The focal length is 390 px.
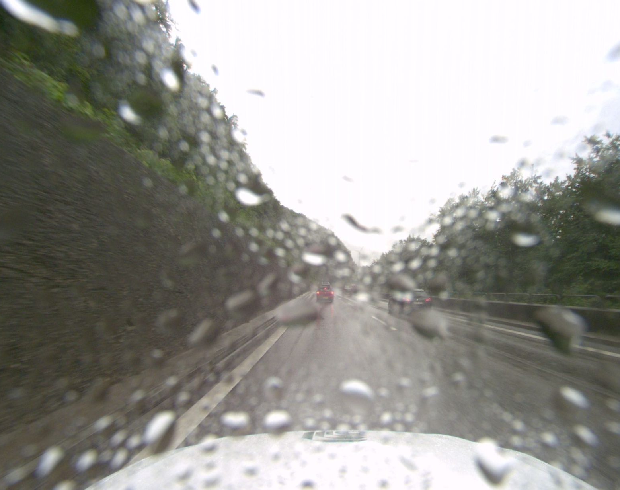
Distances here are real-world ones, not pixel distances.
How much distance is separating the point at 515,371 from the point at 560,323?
7.84 metres

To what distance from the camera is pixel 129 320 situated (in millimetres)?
6509

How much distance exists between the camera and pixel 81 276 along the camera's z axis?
5612 millimetres

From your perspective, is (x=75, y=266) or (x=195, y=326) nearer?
(x=75, y=266)

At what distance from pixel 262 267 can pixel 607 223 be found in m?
27.5

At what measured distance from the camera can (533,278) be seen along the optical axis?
35.2m

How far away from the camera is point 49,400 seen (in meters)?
4.26

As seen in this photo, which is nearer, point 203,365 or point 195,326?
point 203,365

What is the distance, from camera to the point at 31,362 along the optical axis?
426 centimetres

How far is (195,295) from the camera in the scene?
10.0 metres

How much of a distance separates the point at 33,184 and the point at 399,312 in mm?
17216

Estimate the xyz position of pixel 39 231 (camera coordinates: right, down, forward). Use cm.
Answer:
(-341, -14, 512)

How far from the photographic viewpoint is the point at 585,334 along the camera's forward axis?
10.3 meters

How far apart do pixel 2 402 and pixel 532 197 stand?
164ft

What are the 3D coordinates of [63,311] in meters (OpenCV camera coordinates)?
(-3.11, 0.85, 5.01)

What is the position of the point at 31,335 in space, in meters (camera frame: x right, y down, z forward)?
(-3.04, 1.00, 4.32)

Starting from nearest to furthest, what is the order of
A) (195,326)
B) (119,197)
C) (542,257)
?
(119,197) < (195,326) < (542,257)

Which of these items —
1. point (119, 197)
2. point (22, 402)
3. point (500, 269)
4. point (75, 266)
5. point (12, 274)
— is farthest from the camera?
point (500, 269)

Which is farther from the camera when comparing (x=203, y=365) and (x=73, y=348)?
(x=203, y=365)

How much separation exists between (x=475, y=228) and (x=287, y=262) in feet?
89.8

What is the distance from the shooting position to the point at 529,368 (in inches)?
264

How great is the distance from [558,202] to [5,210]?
3712 cm

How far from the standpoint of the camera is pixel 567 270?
29.1 metres
